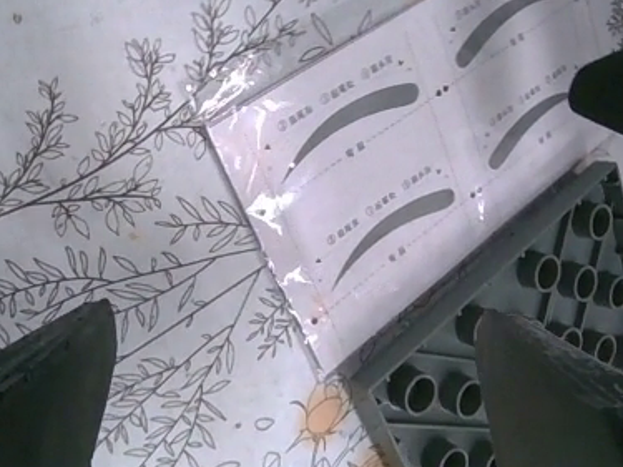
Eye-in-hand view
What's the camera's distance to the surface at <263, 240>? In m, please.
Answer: ~0.190 meters
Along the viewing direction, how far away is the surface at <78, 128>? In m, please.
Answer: ~0.160 meters
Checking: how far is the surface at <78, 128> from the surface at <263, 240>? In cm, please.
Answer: ~5.6 centimeters
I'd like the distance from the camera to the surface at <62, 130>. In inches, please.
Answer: ~6.2 inches
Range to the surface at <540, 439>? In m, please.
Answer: ~0.111 meters
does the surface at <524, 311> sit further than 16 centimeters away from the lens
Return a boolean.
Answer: true
